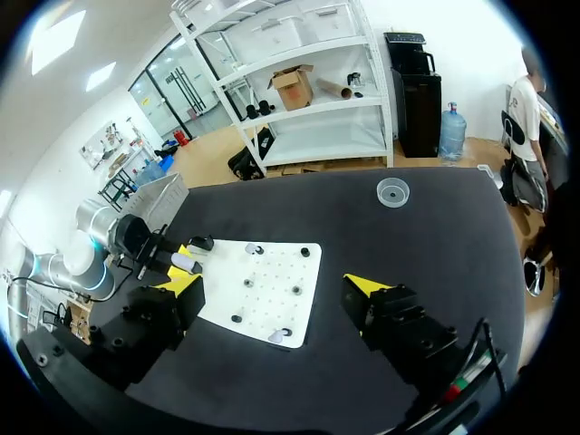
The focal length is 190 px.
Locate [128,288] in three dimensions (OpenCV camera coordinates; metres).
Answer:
(-0.439, 0.226, 0.398)

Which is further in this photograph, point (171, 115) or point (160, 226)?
point (171, 115)

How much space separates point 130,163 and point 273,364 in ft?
16.154

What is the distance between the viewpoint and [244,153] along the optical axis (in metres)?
2.061

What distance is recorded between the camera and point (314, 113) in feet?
5.622

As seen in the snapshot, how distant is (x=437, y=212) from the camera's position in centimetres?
23.8

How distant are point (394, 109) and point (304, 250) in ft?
5.870

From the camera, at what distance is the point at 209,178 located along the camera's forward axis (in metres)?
2.337

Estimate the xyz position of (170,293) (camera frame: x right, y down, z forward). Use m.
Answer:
(-0.047, 0.036, 0.069)

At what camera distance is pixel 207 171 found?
8.220 feet

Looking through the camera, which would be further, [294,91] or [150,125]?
[150,125]

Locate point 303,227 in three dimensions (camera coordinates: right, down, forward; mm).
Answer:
(43, 27, 332)

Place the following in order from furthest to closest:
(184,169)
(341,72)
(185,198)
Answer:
(184,169)
(341,72)
(185,198)

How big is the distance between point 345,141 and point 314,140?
308 millimetres

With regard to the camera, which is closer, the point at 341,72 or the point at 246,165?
the point at 341,72

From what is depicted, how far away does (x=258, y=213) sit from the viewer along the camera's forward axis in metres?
0.397

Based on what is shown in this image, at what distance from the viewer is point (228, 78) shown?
110.0 centimetres

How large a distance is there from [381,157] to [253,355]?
164.9cm

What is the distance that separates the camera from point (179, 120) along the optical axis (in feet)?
12.212

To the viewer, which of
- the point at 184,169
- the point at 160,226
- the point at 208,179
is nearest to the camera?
the point at 160,226

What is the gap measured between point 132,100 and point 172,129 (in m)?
1.545

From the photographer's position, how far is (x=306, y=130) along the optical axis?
184.6 cm

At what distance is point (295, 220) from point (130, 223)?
1.015 feet
